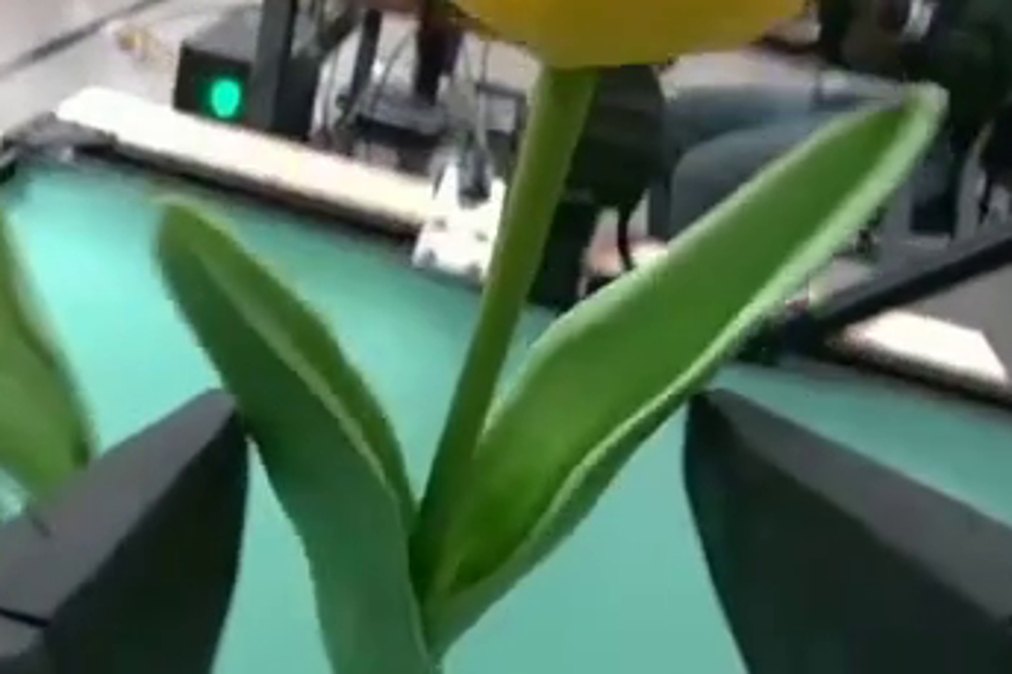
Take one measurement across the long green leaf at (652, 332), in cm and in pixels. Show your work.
Real span ≈ 1.6 cm
Endpoints: (608, 290), (703, 382)
Span in the image = √((703 - 608)² + (382 - 290)²) = 132 px
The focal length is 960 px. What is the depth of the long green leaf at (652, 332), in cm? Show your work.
Distance = focal length × real span / span in the image = 960 × 1.6 / 132 = 11.6 cm
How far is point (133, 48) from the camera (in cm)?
352.4
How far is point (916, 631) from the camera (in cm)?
6.7
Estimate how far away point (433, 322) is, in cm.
59.5
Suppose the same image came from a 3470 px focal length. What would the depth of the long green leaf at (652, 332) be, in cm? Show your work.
Distance = focal length × real span / span in the image = 3470 × 1.6 / 132 = 42.1 cm
